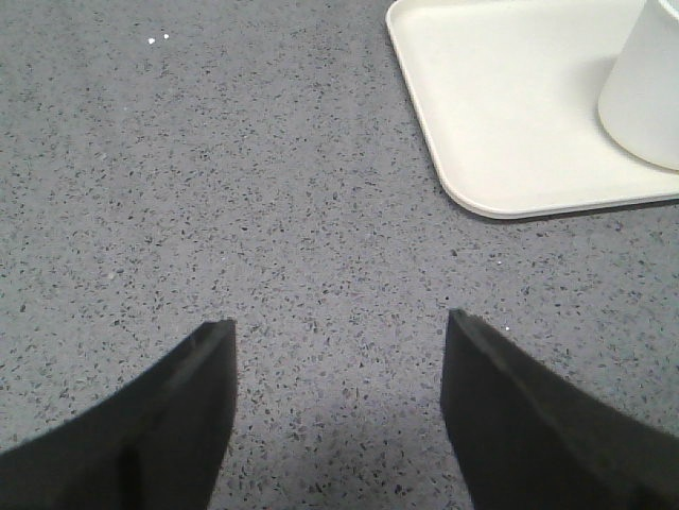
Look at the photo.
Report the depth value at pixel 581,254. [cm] ~28.1 cm
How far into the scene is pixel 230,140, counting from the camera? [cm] ~33.0 cm
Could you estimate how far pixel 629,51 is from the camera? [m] ~0.289 m
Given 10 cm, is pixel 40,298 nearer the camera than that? No
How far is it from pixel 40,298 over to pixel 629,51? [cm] ~33.8 cm
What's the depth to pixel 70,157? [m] ~0.320 m
